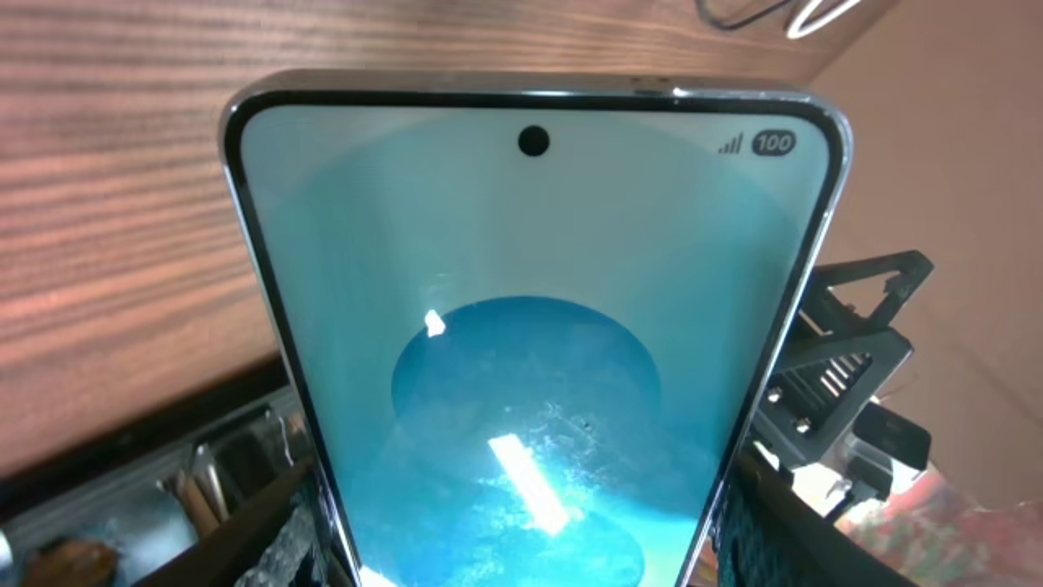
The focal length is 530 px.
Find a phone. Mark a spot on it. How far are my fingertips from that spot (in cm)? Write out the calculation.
Where the fingertips would meet: pixel (518, 481), depth ≈ 9.5 cm
Phone: pixel (533, 237), depth ≈ 6.4 cm
Forward = object depth − fingertip depth = 6.4 − 9.5 = -3.1 cm
Right of the fingertips ≈ 0.2 cm
Down from the fingertips ≈ -4.1 cm
Straight-line distance = √(forward² + right² + down²) = √((-3.1)² + 0.2² + (-4.1)²) = 5.1 cm
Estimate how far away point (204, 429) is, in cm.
27.7
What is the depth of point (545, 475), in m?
0.084
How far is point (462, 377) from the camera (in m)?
0.075
